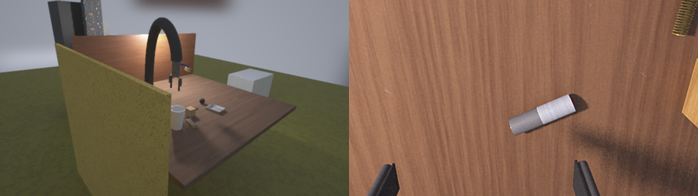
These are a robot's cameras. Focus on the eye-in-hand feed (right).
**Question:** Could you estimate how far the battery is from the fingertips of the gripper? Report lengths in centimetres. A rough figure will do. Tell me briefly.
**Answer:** Distance from the claw tips to the battery is estimated at 11 centimeters.

